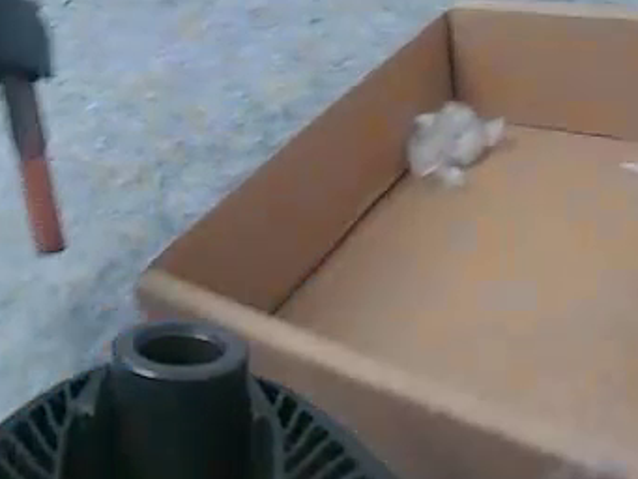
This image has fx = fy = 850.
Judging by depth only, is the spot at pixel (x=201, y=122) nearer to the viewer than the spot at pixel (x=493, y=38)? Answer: nope
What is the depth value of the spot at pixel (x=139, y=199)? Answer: 31.1 centimetres
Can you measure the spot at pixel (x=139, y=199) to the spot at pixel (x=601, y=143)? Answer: 15.9 centimetres
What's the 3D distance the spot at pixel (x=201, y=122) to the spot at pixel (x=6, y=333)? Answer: 13.0 centimetres
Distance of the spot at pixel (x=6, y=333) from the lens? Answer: 26.3 centimetres
